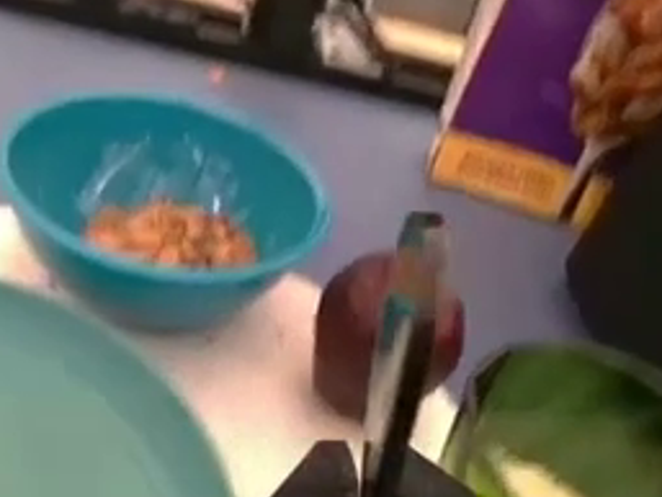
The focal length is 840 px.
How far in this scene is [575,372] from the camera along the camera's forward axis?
0.270m

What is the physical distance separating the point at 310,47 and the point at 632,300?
1.081ft

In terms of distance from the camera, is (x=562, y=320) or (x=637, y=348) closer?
(x=637, y=348)

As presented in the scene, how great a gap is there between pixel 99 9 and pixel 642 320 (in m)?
0.437

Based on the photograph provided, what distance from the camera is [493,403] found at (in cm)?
25.9

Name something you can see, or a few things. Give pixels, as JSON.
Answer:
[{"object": "metal spoon", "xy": [397, 364]}]

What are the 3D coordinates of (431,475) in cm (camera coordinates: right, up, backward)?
(1.1, -2.5, -9.0)

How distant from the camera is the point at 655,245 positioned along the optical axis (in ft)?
1.429

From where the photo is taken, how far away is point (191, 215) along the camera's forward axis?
411 millimetres

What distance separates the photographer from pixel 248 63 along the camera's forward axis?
0.657 metres

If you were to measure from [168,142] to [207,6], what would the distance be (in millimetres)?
297

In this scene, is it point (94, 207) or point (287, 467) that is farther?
point (94, 207)

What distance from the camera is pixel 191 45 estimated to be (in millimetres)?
643

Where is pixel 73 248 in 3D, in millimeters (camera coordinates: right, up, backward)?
(-100, 0, -316)

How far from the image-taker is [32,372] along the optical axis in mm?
320

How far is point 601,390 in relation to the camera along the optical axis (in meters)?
0.272

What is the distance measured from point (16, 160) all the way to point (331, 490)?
311 millimetres

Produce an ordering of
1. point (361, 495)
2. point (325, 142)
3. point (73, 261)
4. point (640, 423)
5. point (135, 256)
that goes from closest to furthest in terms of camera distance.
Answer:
point (361, 495)
point (640, 423)
point (73, 261)
point (135, 256)
point (325, 142)
